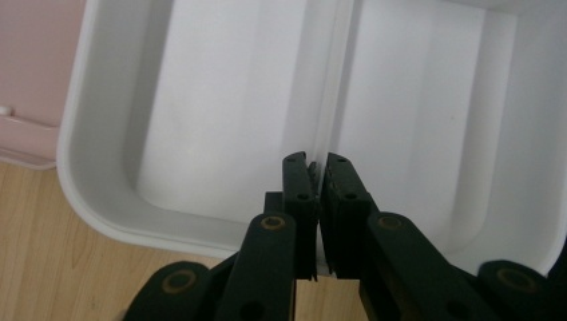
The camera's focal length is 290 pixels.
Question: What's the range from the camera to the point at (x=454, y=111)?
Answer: Approximately 7.7 inches

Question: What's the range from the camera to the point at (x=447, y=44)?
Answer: Approximately 7.6 inches

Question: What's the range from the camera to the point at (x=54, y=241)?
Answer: Approximately 10.6 inches

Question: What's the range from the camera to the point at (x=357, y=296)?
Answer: Approximately 10.0 inches

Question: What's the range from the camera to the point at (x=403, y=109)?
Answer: Approximately 7.6 inches

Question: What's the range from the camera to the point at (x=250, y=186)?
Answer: Approximately 7.3 inches

